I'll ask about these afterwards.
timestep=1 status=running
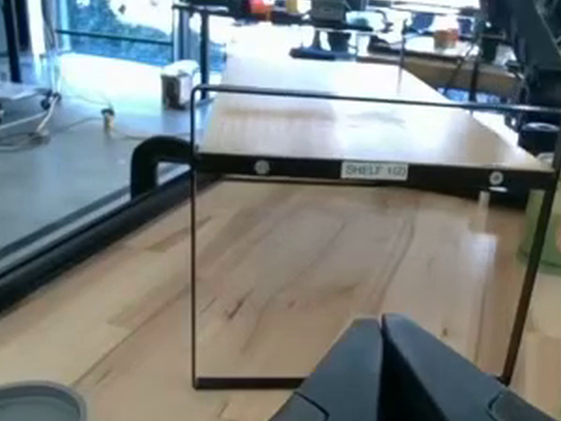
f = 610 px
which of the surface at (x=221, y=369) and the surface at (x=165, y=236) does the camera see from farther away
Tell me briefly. Looks like the surface at (x=165, y=236).
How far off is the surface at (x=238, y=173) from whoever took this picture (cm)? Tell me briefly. 32.2 cm or so.
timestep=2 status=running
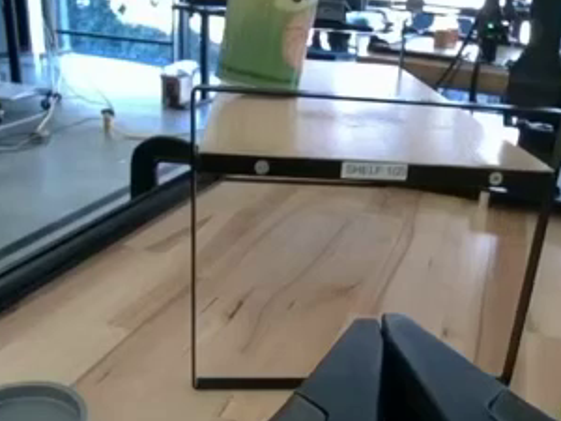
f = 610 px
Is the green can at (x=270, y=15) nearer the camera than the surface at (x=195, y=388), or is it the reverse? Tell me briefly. Closer: the surface at (x=195, y=388)
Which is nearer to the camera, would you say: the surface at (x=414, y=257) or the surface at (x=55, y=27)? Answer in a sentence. The surface at (x=414, y=257) is in front.
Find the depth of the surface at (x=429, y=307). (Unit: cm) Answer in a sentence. It's about 47.2 cm away.
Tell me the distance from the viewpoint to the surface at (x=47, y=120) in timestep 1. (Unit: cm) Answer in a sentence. It's about 405.4 cm away.
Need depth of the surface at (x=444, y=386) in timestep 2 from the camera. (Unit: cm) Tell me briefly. 7.4 cm from the camera.
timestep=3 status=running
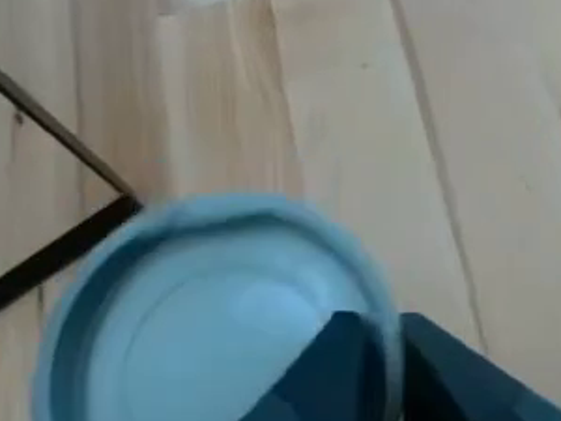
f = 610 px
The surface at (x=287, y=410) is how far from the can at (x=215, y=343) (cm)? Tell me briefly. ~4.4 cm
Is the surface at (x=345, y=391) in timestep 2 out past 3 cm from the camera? yes
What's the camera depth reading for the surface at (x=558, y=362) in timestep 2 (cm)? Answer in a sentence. The surface at (x=558, y=362) in timestep 2 sits about 40.9 cm away.
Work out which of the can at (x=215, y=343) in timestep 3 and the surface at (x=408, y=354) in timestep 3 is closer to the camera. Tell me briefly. The surface at (x=408, y=354) in timestep 3.
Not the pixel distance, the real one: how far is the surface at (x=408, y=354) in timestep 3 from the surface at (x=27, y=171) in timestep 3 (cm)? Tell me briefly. Roughly 17.1 cm in a straight line.
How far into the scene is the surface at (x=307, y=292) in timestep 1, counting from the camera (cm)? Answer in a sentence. I'd say 48.5 cm.
